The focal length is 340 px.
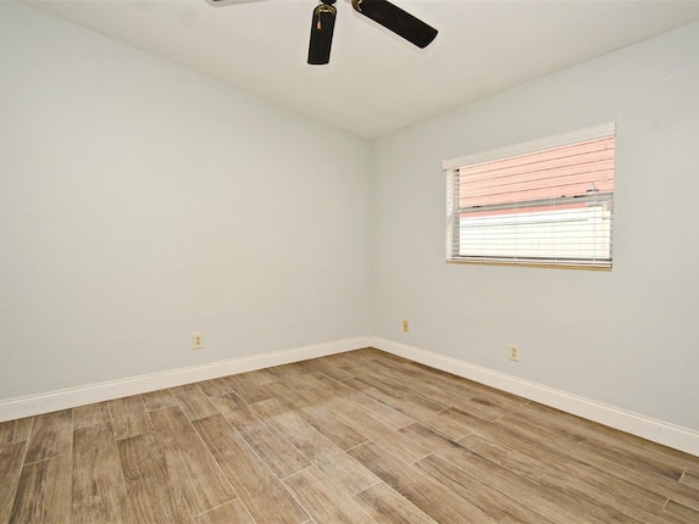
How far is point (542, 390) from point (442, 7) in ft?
8.44

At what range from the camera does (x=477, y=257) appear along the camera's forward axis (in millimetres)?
2942

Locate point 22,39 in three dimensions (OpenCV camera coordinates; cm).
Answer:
(-202, -138, 213)

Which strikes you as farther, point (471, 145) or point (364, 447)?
point (471, 145)

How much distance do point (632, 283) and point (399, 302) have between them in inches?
78.9

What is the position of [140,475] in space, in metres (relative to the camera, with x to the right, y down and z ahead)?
(-0.99, 1.02, 1.63)

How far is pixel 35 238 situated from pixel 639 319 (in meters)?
3.79

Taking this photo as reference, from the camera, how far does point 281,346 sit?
10.7ft

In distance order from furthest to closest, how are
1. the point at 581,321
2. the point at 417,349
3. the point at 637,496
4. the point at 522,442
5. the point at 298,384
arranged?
the point at 417,349 > the point at 298,384 > the point at 581,321 > the point at 522,442 > the point at 637,496

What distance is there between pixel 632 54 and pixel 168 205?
329 cm

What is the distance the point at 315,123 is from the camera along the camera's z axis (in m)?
3.48

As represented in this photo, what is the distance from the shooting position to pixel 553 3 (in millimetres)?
1782

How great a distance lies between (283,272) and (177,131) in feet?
4.81

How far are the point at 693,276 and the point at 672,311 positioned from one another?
0.22 metres

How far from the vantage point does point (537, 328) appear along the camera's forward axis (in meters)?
2.47

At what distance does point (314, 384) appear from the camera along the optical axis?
109 inches

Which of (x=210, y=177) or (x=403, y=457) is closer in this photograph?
(x=403, y=457)

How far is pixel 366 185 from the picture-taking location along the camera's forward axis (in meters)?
3.91

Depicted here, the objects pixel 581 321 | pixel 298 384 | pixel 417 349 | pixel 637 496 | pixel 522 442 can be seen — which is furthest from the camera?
pixel 417 349

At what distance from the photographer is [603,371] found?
2.14 m

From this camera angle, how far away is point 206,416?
222 cm

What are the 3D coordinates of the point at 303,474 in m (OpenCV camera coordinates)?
(-0.22, 1.03, 1.64)
